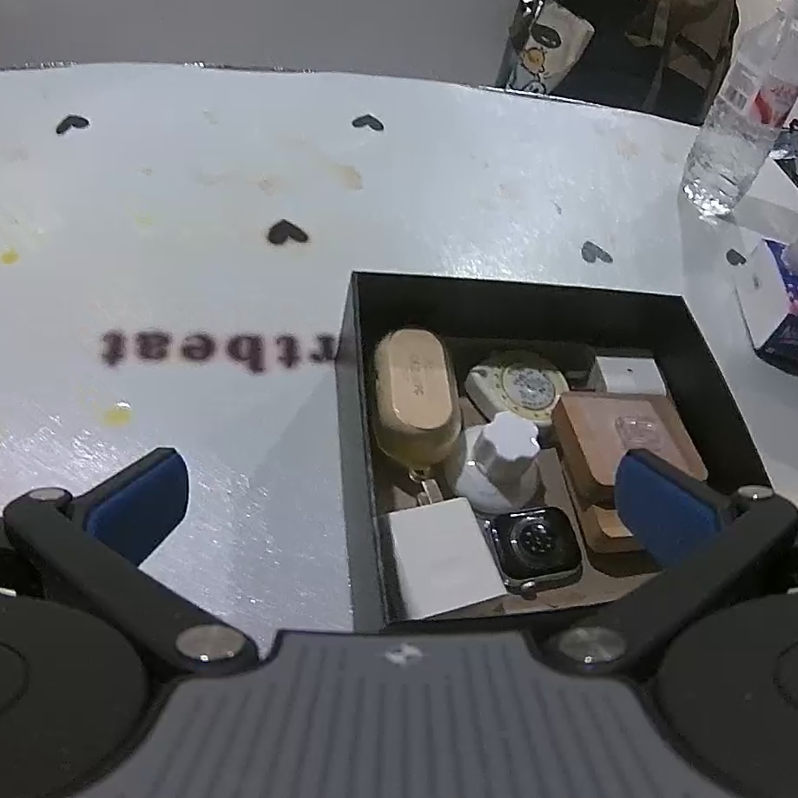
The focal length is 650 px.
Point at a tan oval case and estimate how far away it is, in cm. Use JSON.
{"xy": [414, 395], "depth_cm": 31.1}
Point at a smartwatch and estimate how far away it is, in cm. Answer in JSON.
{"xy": [534, 544], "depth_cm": 29.5}
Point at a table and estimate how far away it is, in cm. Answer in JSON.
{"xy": [141, 235], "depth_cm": 40.9}
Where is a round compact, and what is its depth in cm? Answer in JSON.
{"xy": [520, 383], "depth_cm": 35.8}
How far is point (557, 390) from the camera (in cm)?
36.3
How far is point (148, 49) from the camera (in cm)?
110.1
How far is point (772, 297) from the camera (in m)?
0.44
